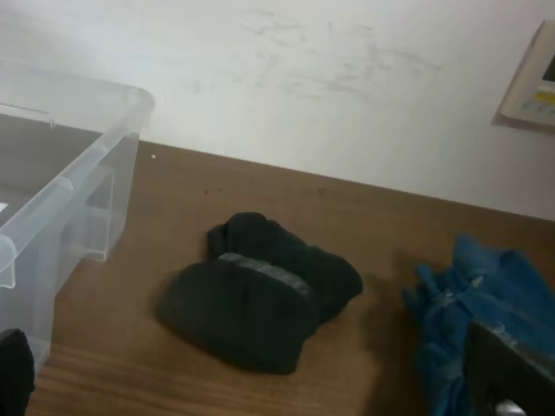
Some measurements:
Tell me if the blue garment @ (x=491, y=289) is further right than the fingers. yep
Give the lateral move that would center the gripper on the black garment @ (x=240, y=310). It's 0.007 m to the right.
Along the direction of approach, how far does the blue garment @ (x=491, y=289) lie ahead of the tips? The blue garment @ (x=491, y=289) is 0.212 m ahead.
How far forward, along the gripper's axis, is the black garment @ (x=240, y=310) from the tips of the jaws? That'd be 0.165 m.
